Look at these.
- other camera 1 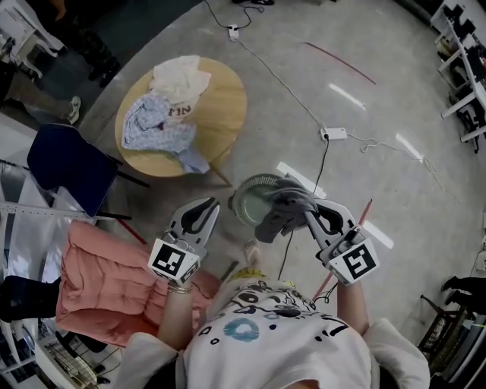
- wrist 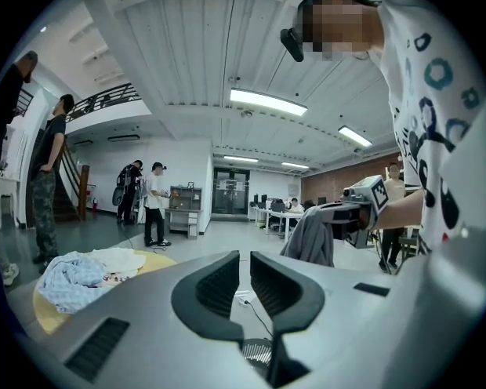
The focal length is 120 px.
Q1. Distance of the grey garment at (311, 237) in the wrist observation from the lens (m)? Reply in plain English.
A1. Maybe 0.20 meters.

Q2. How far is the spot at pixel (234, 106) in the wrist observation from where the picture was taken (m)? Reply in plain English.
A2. Maybe 2.05 meters.

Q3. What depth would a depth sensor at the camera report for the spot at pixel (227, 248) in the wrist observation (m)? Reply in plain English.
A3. I'd estimate 2.38 meters.

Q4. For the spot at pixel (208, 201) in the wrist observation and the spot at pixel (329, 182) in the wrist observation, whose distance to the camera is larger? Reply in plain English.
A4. It's the spot at pixel (329, 182) in the wrist observation.

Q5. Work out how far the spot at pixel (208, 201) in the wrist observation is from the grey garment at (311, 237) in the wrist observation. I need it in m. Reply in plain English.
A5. ~3.80 meters

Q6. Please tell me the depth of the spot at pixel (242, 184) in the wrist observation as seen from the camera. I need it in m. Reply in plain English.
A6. 5.01 meters or so.

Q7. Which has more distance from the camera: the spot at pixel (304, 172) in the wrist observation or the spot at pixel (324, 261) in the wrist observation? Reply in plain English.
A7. I'd go with the spot at pixel (304, 172) in the wrist observation.

